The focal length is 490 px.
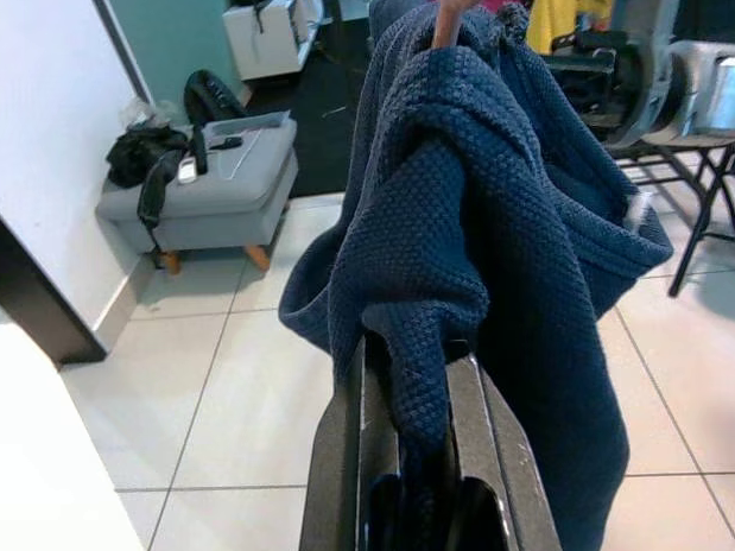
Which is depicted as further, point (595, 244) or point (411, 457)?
point (595, 244)

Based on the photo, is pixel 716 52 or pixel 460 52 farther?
pixel 716 52

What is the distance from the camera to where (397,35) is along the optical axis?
0.140 metres

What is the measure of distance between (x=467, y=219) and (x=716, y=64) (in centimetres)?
31.7

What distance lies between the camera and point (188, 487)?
3.324ft

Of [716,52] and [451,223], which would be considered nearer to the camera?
[451,223]

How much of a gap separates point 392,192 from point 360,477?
0.045m

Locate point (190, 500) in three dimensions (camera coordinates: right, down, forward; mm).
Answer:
(-366, 465, 995)

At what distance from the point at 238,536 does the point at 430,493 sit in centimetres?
102.6

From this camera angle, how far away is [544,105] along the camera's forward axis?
14.2 centimetres

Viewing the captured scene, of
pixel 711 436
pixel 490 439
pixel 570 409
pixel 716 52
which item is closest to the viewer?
pixel 490 439

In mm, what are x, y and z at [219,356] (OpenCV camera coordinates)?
(-387, 212, 1260)

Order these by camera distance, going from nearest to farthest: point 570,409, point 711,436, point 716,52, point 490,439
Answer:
point 490,439 < point 570,409 < point 716,52 < point 711,436

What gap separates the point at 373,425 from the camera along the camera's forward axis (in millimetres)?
69

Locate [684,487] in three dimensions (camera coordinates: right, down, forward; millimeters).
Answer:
(611, 409, 925)

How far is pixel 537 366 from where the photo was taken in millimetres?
98

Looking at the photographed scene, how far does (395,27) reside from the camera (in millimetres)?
146

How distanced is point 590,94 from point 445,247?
0.258 m

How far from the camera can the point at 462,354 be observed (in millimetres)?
81

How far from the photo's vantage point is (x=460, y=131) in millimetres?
79

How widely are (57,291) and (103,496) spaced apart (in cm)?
49.3

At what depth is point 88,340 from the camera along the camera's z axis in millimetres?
1242
